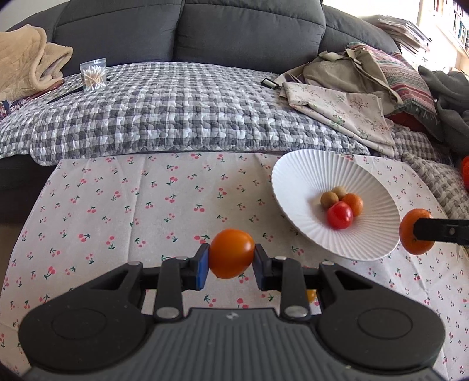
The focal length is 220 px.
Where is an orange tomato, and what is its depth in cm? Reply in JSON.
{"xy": [231, 252], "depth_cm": 13.8}
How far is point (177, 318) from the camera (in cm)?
5.7
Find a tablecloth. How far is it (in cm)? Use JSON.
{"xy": [123, 211], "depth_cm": 26.8}
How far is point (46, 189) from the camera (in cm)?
26.9
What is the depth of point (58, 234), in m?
0.22
